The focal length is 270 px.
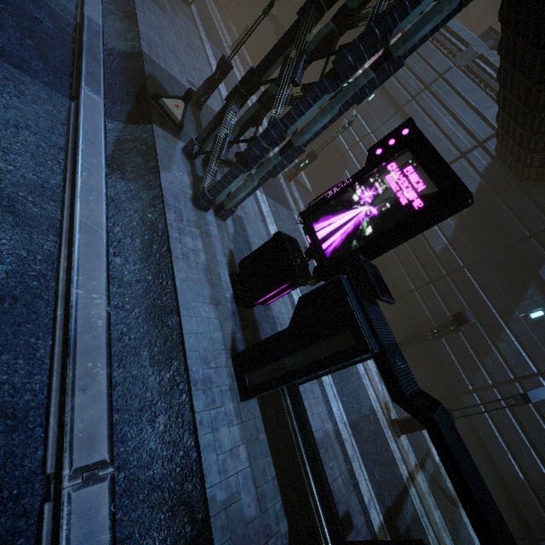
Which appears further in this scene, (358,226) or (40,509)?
(358,226)

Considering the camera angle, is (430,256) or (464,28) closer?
(430,256)

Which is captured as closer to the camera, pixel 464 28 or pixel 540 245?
pixel 540 245

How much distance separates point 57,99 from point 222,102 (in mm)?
10290

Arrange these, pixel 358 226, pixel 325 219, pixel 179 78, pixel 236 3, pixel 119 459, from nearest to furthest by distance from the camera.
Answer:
pixel 119 459, pixel 358 226, pixel 325 219, pixel 179 78, pixel 236 3

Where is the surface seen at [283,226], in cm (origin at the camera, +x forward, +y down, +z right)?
(1398, -234, 59)

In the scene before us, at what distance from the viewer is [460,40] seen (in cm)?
1820

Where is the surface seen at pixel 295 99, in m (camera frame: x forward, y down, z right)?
(8.53, -5.43, 0.71)

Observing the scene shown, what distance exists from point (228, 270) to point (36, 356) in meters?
4.92

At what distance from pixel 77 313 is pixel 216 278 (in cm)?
358

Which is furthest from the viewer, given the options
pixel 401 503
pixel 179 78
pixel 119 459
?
pixel 179 78

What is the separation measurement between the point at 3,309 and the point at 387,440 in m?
12.7

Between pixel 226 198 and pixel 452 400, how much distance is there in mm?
15645

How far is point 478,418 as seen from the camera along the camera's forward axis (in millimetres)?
13758

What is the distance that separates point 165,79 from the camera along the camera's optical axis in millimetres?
11977

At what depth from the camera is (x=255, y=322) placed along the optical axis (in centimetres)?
830

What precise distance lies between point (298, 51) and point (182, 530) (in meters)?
10.8

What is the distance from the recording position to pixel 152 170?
8523 mm

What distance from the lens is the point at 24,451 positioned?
4.18 metres

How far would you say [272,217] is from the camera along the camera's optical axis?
43.9 feet

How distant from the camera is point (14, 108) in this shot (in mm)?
6953

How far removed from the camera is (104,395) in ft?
15.4

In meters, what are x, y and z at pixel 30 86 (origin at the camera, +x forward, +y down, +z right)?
(7.66, -5.23, -6.81)
